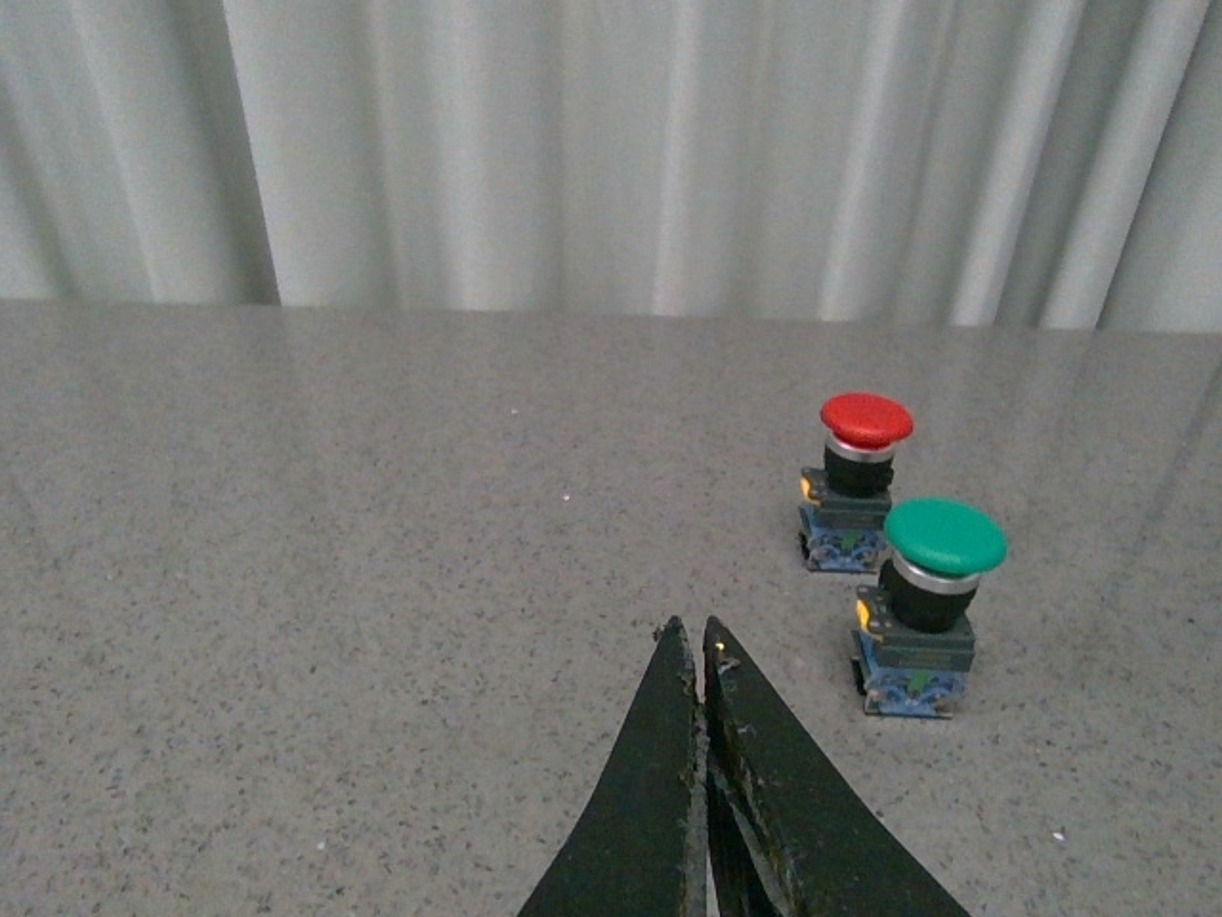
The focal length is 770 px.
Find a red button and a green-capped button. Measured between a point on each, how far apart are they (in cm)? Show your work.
Red button: pixel (867, 421), depth ≈ 31.2 cm
Green-capped button: pixel (944, 535), depth ≈ 23.4 cm
Offset across the image ≈ 4.0 cm
Depth offset = 31.2 - 23.4 = 7.8 cm
Straight-line distance = √(offset across the image² + depth offset²) = √(4.0² + 7.8²) = 8.8 cm
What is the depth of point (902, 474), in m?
0.42
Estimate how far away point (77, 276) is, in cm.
65.2
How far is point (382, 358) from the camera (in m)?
0.54
